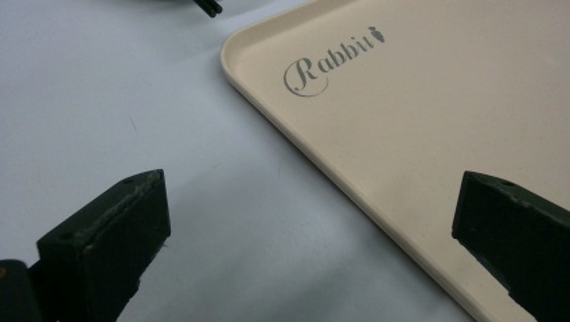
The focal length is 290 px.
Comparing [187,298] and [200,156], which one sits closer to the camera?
[187,298]

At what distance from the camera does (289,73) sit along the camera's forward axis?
0.195 m

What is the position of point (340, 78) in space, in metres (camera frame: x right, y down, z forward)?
(0.038, -0.056, 0.197)

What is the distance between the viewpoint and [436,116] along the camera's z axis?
185 mm

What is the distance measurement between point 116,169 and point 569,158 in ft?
0.849

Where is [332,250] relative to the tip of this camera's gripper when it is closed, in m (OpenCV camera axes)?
(0.012, 0.034, 0.022)

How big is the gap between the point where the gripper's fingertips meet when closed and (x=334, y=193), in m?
0.042

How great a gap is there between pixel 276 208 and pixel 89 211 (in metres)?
0.090

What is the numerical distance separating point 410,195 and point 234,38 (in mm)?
148

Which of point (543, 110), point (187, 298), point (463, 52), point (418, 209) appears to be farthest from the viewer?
point (463, 52)

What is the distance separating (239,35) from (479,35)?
200mm

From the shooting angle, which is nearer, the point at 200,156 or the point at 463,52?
the point at 200,156

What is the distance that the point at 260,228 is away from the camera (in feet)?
0.454

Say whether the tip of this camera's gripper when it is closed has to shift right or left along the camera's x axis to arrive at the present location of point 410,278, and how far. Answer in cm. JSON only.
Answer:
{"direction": "right", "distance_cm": 4.7}

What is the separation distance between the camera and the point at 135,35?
20.6 centimetres

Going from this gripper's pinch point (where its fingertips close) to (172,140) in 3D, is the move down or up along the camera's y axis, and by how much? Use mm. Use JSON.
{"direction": "up", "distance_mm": 19}

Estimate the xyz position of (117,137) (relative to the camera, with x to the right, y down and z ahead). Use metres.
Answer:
(-0.092, -0.013, 0.159)

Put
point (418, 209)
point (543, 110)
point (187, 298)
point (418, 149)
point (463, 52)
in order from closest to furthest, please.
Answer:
1. point (187, 298)
2. point (418, 209)
3. point (418, 149)
4. point (543, 110)
5. point (463, 52)

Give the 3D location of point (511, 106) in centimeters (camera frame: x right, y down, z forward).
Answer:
(15.4, -3.7, 19.7)

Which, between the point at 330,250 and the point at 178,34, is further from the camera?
the point at 178,34

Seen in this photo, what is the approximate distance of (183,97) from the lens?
0.178 m

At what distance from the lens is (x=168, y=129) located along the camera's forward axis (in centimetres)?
16.5

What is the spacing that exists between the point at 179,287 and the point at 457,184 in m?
0.148

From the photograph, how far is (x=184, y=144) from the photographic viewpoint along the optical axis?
0.526 feet

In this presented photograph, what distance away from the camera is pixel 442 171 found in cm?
16.1

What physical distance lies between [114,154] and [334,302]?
0.430 feet

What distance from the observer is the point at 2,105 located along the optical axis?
16.3 cm
